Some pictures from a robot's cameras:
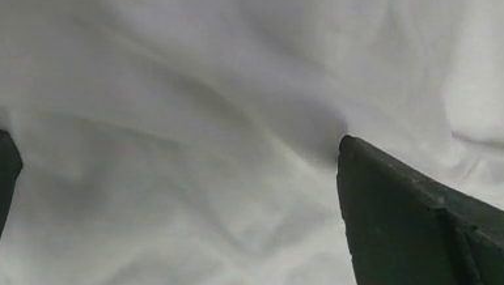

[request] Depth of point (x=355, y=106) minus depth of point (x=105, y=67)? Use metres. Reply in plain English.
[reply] 0.02m.
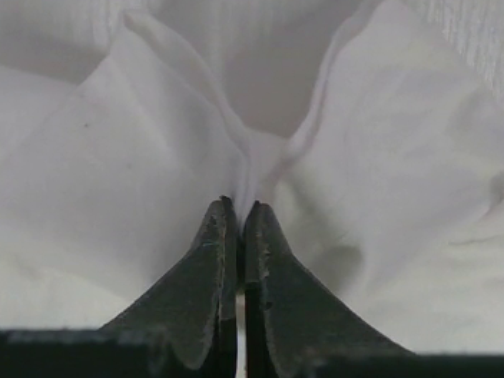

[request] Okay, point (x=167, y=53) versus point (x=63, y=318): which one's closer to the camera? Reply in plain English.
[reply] Closer: point (x=167, y=53)
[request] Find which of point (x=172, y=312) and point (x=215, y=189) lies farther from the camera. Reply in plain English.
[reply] It would be point (x=215, y=189).
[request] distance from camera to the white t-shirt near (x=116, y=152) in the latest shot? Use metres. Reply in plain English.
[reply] Its depth is about 0.18m.
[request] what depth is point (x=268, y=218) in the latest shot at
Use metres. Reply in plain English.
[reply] About 0.13m.
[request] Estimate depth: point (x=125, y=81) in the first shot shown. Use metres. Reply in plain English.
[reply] The camera is 0.14m from point (x=125, y=81) in the first shot shown.
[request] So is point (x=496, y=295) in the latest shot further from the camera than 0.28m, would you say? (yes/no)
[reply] no
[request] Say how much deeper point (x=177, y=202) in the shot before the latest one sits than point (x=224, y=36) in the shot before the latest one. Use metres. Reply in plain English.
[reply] Looks like 0.02m.
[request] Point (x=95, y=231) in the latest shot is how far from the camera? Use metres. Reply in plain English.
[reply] Point (x=95, y=231) in the latest shot sits about 0.19m away.
